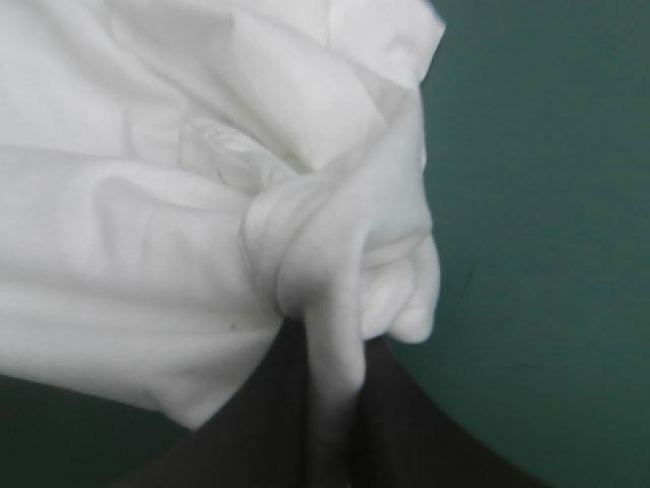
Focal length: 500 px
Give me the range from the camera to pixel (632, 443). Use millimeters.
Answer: 227
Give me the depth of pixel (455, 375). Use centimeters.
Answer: 23.4
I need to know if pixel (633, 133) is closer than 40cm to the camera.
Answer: Yes
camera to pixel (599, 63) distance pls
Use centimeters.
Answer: 22.6
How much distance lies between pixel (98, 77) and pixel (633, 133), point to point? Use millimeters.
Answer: 239
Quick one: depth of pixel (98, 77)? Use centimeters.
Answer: 22.4
